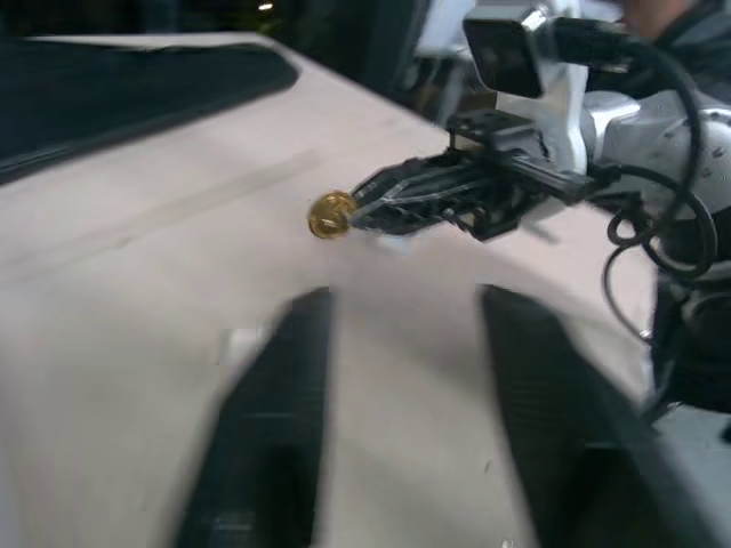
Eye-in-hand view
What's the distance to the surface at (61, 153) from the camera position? Approx. 13.9 inches.
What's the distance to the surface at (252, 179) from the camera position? Approx. 17.1 inches.
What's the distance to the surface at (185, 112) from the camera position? Approx. 18.2 inches.
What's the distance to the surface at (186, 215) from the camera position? Approx. 14.4 inches.
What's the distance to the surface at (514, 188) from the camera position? Approx. 9.6 inches.
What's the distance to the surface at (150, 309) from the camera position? Approx. 11.2 inches.
